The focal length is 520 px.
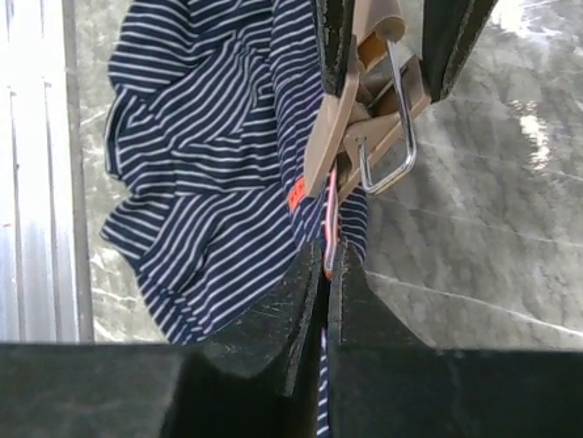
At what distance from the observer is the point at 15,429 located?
0.110ft

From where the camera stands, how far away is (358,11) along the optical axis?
0.16m

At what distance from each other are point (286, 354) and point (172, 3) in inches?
11.25

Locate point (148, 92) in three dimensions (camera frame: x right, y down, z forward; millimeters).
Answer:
(-85, -76, 316)

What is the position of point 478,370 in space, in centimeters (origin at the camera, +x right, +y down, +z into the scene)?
(1.2, 1.0, 3.2)

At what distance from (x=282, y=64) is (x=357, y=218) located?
0.10m

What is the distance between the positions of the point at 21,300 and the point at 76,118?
0.412 feet

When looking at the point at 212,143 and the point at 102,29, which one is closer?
the point at 212,143

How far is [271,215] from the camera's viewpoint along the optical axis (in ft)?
0.97

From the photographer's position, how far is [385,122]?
15.0cm

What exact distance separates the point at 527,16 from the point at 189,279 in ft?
0.78

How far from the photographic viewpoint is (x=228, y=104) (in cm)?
30.6

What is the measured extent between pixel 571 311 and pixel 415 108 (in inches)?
6.45

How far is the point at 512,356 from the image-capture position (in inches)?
1.28

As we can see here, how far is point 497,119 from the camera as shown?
0.847 ft

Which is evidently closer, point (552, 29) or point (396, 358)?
point (396, 358)

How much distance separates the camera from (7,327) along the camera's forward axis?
0.36 m

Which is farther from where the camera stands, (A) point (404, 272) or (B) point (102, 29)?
(B) point (102, 29)

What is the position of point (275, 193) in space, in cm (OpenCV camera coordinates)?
(-0.8, -1.5, 29.7)

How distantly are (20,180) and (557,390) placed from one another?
0.39 metres

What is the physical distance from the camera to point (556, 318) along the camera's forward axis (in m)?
0.24

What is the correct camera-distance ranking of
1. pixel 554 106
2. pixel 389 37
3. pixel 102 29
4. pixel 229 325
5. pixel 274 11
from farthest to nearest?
pixel 102 29 > pixel 274 11 > pixel 554 106 > pixel 389 37 > pixel 229 325

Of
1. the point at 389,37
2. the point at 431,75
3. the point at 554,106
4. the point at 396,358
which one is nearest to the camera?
the point at 396,358
